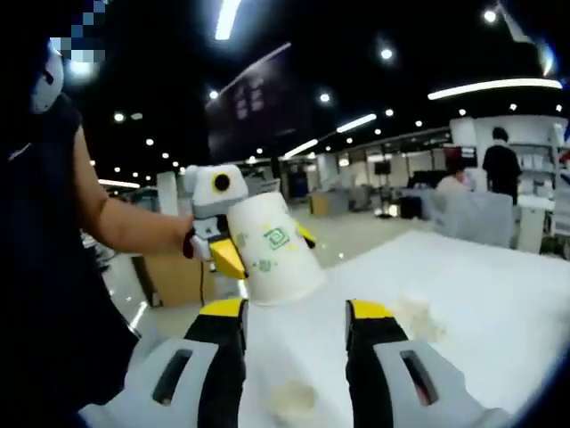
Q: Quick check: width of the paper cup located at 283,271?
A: 0.051 metres
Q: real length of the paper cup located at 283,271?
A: 0.086 metres
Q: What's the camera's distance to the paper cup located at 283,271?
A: 0.133 metres
